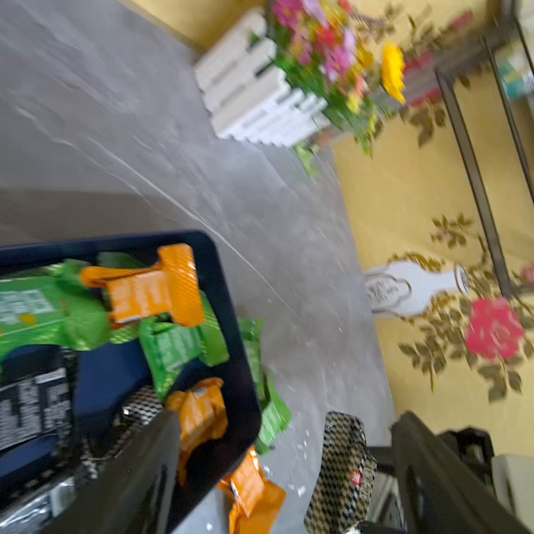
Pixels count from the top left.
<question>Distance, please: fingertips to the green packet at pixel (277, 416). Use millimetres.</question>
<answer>about 285 mm</answer>
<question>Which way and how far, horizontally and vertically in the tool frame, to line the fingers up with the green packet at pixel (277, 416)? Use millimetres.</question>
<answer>left by 4 mm and down by 226 mm</answer>
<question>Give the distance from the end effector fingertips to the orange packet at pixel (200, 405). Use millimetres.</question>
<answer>about 200 mm</answer>
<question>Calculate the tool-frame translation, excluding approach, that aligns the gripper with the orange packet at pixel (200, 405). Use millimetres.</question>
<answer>left by 72 mm and down by 142 mm</answer>
